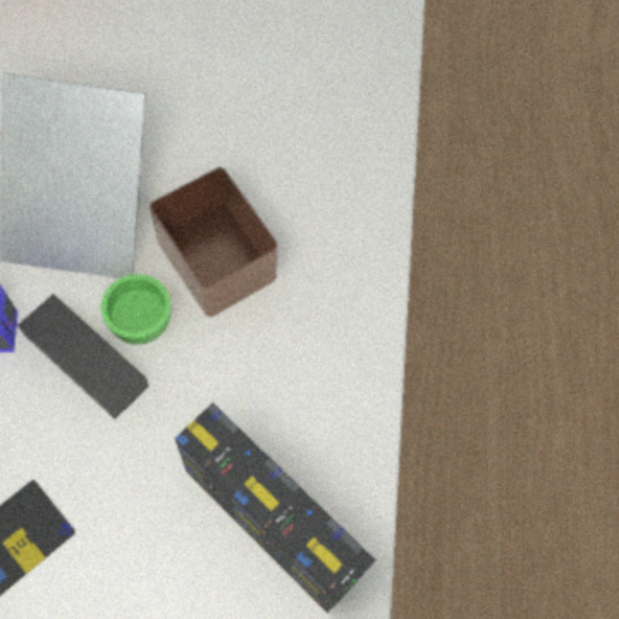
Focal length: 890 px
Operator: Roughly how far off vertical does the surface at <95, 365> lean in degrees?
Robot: Approximately 90 degrees.
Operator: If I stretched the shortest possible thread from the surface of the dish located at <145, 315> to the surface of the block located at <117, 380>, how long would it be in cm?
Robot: Approximately 1 cm.
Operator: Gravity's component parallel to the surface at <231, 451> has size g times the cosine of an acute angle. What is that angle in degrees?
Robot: Approximately 90 degrees.
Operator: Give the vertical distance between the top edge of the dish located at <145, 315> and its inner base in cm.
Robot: Approximately 2 cm.
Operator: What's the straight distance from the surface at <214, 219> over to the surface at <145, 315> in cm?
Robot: Approximately 11 cm.
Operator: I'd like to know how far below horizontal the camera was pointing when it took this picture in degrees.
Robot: Approximately 67 degrees.
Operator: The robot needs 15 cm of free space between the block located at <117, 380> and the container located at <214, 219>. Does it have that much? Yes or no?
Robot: No.
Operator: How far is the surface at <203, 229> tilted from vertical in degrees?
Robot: Approximately 90 degrees.
